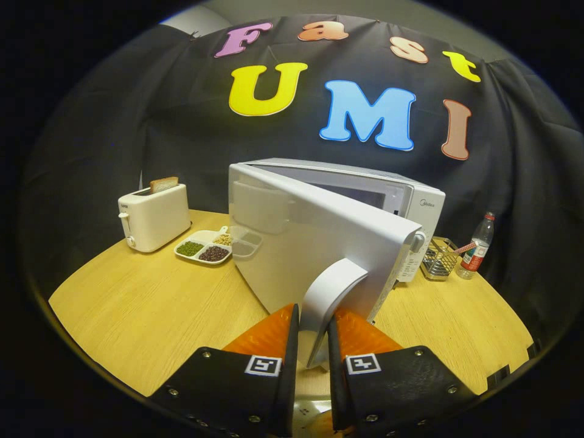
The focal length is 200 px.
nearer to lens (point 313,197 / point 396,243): point 396,243
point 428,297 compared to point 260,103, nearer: point 428,297
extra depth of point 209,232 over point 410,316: 292 millimetres
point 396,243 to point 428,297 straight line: 382 millimetres
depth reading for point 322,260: 145 millimetres
